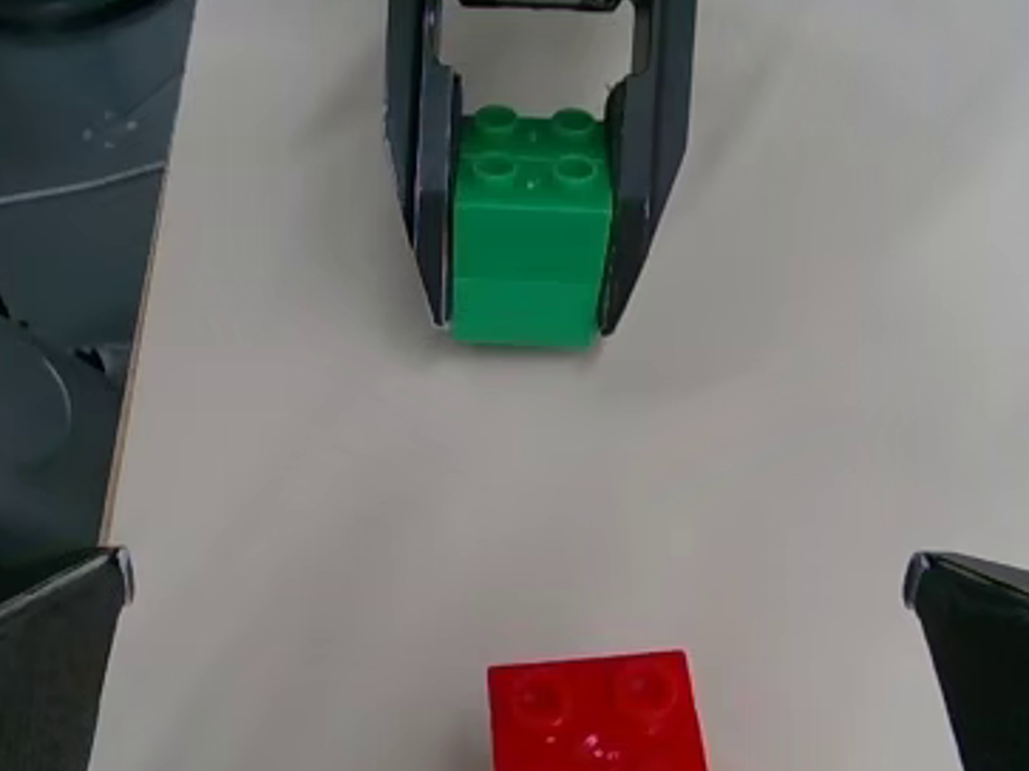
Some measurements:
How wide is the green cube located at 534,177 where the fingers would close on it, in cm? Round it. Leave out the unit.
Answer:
3
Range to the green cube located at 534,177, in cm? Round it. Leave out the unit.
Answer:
22
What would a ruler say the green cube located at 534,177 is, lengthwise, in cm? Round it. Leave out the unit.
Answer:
5
